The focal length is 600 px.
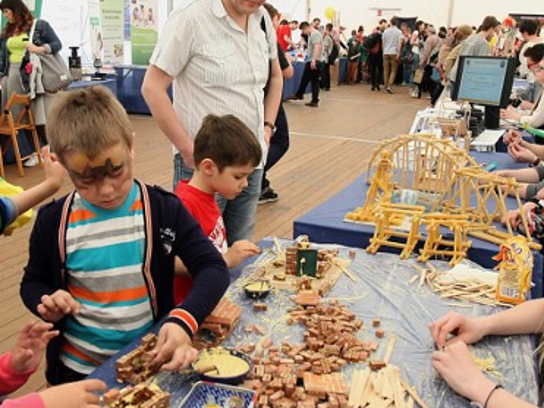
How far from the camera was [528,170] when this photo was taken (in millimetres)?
3988

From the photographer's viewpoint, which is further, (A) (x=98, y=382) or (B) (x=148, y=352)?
(B) (x=148, y=352)

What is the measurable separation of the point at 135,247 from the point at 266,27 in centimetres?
187

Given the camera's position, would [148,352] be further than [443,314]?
No

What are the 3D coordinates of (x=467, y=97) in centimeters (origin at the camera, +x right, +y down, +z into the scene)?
(194, -106, 602)

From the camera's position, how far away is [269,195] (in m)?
6.74

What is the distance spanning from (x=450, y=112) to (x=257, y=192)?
416cm

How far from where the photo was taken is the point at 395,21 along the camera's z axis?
1992 centimetres

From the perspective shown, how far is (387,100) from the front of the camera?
16.6 metres

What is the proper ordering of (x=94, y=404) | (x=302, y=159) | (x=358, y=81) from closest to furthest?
(x=94, y=404)
(x=302, y=159)
(x=358, y=81)

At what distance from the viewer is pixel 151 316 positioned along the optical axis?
1.96 meters

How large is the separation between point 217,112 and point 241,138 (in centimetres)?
65

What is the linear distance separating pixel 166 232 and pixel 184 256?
0.32 feet

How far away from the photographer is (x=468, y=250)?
289 centimetres

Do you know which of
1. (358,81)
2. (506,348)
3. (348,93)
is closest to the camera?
(506,348)

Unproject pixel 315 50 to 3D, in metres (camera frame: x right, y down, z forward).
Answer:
(1.05, -3.66, 14.44)

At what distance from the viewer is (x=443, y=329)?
75.3 inches

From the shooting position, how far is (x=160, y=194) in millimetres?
1985

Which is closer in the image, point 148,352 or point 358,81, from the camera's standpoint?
point 148,352

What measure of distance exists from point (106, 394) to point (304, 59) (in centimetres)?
1500

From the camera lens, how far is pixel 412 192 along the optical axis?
349 centimetres

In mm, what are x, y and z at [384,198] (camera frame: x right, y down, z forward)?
(607, -27, 3242)

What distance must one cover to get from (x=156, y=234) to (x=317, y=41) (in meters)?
13.7
